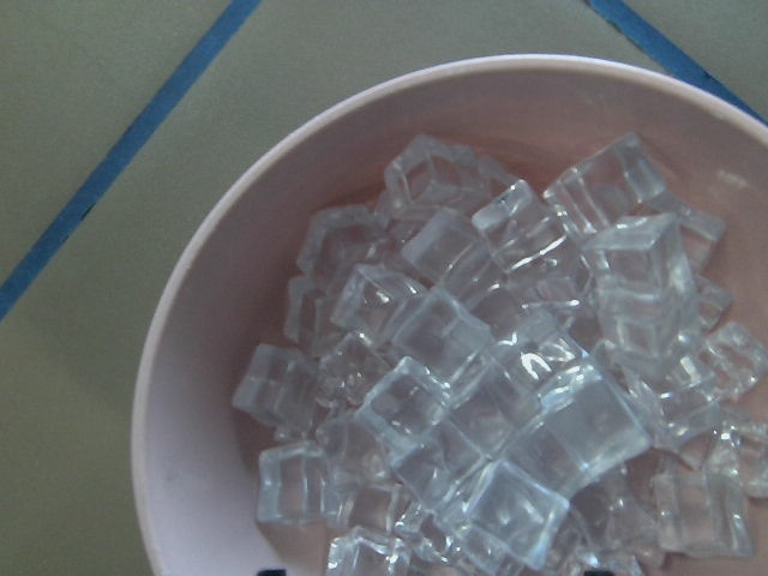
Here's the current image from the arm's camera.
Operator: would the ice near (292,468) be more than 1 cm across
Robot: yes
